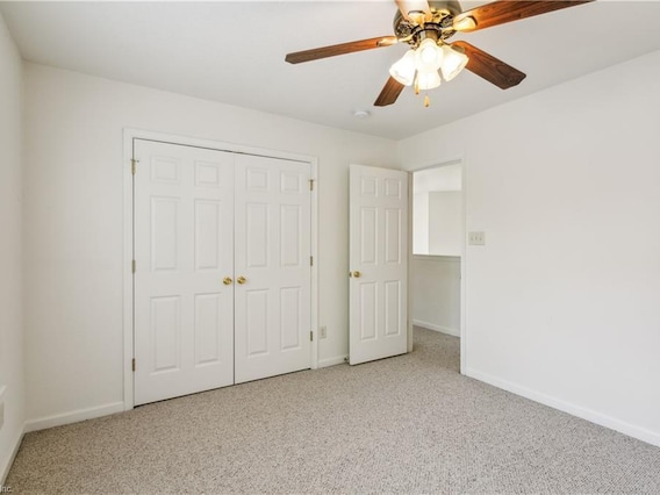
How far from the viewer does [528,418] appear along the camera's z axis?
8.24 ft

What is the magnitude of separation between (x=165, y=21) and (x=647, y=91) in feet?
9.40

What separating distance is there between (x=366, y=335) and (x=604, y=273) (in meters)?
2.13

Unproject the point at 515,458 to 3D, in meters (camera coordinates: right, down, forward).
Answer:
(1.05, 1.20, 2.05)

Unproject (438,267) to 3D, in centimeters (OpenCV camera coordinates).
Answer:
(153, 28, 512)

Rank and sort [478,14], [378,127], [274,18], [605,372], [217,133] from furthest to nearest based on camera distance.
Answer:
1. [378,127]
2. [217,133]
3. [605,372]
4. [274,18]
5. [478,14]

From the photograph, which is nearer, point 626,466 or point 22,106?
point 626,466

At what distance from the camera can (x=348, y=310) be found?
383 centimetres

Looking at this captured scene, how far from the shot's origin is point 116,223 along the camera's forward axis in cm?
273

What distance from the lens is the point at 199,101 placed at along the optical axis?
304 centimetres

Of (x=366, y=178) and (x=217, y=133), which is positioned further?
(x=366, y=178)

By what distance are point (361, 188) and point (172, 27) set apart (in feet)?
7.07

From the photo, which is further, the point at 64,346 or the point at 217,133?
the point at 217,133

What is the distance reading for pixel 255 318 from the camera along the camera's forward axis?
3320mm

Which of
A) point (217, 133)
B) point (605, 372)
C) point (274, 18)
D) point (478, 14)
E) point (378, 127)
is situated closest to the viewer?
point (478, 14)

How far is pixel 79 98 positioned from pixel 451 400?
3.49 metres

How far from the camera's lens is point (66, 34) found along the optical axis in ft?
7.03

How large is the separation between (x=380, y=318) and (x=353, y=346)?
16.4 inches

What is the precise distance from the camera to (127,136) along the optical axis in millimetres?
2761

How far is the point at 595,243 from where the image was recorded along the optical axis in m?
2.46

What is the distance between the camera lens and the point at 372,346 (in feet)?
12.5

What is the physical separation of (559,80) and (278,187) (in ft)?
7.78

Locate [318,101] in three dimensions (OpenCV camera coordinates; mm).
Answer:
(-87, -1203, 3043)
